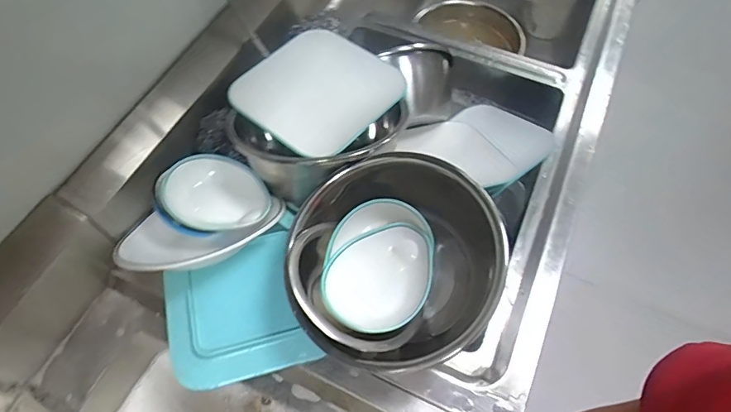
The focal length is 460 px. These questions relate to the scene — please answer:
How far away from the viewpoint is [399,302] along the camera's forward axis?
1.971ft

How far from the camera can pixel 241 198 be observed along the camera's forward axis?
0.649 meters

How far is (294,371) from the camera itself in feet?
1.917

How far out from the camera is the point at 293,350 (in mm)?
564

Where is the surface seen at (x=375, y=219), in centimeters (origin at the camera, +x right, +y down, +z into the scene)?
(1.2, 1.7, 58.8)

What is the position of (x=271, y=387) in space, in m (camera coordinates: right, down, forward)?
(-0.117, 0.227, 0.579)

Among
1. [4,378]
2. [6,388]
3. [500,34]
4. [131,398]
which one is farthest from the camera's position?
[500,34]

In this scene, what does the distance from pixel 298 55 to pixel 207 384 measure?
0.520m

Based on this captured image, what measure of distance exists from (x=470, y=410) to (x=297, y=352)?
0.221 meters

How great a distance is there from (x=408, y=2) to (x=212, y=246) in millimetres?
1200

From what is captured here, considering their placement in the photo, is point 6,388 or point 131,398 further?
point 131,398

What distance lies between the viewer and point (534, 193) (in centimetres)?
74.0

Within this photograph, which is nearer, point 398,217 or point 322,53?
point 398,217

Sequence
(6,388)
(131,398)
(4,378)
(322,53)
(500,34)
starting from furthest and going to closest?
1. (500,34)
2. (322,53)
3. (131,398)
4. (4,378)
5. (6,388)

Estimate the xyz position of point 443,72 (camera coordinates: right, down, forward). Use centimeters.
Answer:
(13.9, -23.8, 82.7)

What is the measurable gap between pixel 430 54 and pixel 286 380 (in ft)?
1.855

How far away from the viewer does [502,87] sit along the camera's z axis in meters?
0.897

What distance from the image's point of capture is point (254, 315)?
1.925ft

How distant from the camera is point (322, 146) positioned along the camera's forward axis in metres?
0.832

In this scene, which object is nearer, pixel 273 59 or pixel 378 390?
pixel 378 390

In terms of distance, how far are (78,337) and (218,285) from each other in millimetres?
192

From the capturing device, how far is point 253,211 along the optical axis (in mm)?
634

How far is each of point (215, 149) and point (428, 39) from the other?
0.472m
